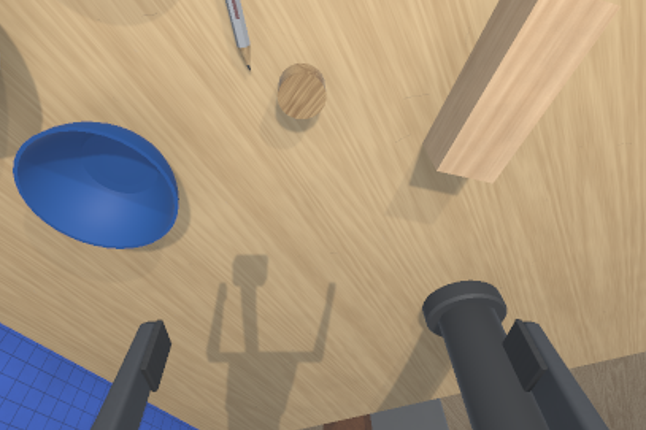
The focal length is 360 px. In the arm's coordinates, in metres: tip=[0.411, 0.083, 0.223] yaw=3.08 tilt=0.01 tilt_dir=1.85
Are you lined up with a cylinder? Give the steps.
Cylinder: at (302, 91)
Spot straight below the gripper: (315, 88)
Gap right in the picture ≈ -0.010 m
Gap up in the picture ≈ -0.002 m
Picture right, in the arm's axes = (cos(yaw), sin(yaw)) = (cos(3.08), sin(3.08)) = (-0.998, 0.062)
Picture up, in the arm's axes = (-sin(yaw), cos(yaw)) = (-0.062, -0.998)
Move = gap right × picture right + gap up × picture up = -0.010 × (-0.998, 0.062) + (-0.002) × (-0.062, -0.998) = (0.010, 0.001) m
New position = tip + move = (0.411, 0.083) + (0.010, 0.001) = (0.421, 0.084) m
Length of the move = √(0.010² + 0.001²) = 0.010 m
Lined up (within 0.02 m)? 0.010 < 0.02, so yes
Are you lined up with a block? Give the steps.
Block: at (513, 75)
Spot straight below the gripper: (315, 88)
Gap right in the picture ≈ 0.122 m
Gap up in the picture ≈ 0.017 m
Picture right, in the arm's axes = (cos(yaw), sin(yaw)) = (cos(3.08), sin(3.08)) = (-0.998, 0.062)
Picture up, in the arm's axes = (-sin(yaw), cos(yaw)) = (-0.062, -0.998)
Move = gap right × picture right + gap up × picture up = 0.122 × (-0.998, 0.062) + 0.017 × (-0.062, -0.998) = (-0.123, -0.009) m
New position = tip + move = (0.411, 0.083) + (-0.123, -0.009) = (0.288, 0.074) m
Length of the move = √((-0.123)² + (-0.009)²) = 0.123 m
Lined up (within 0.02 m)? 0.123 ≥ 0.02, so no
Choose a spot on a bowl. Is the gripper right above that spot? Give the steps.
Bowl: at (97, 184)
Spot straight below the gripper: (315, 88)
Gap right in the picture ≈ -0.190 m
Gap up in the picture ≈ -0.094 m
Picture right, in the arm's axes = (cos(yaw), sin(yaw)) = (cos(3.08), sin(3.08)) = (-0.998, 0.062)
Picture up, in the arm's axes = (-sin(yaw), cos(yaw)) = (-0.062, -0.998)
Move = gap right × picture right + gap up × picture up = -0.190 × (-0.998, 0.062) + (-0.094) × (-0.062, -0.998) = (0.195, 0.082) m
New position = tip + move = (0.411, 0.083) + (0.195, 0.082) = (0.606, 0.165) m
Length of the move = √(0.195² + 0.082²) = 0.212 m
Lined up (within 0.02 m)? 0.212 ≥ 0.02, so no
